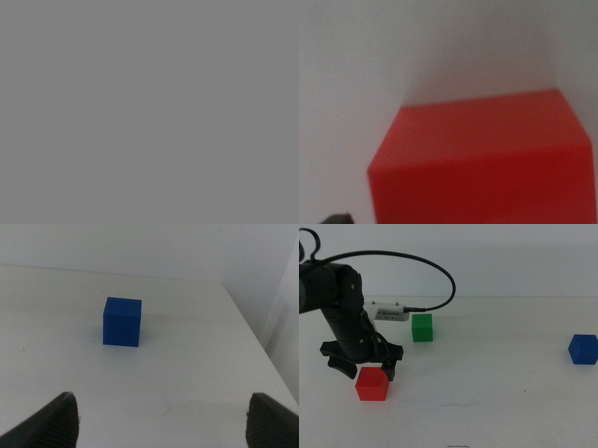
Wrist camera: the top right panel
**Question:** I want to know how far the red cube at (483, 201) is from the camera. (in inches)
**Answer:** 4.4 inches.

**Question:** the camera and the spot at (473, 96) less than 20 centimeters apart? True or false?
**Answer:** True.

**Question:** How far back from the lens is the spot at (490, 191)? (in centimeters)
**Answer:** 11.2 centimeters.

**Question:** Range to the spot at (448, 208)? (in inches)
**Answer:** 4.4 inches.

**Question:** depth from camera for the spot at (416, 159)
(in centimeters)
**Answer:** 11.5 centimeters.

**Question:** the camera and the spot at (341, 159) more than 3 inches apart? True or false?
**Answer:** True.

